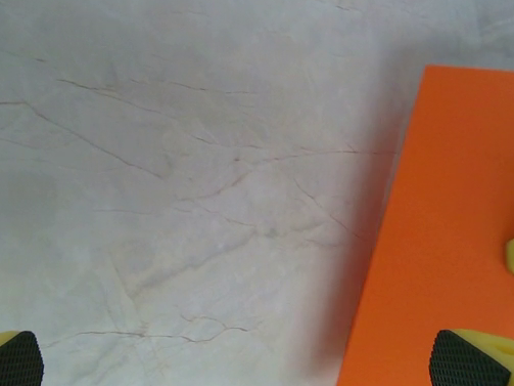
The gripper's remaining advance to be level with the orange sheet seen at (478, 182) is 111 mm.
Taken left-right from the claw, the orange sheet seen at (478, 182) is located 121 mm to the right.
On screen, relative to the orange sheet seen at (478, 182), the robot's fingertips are lower.
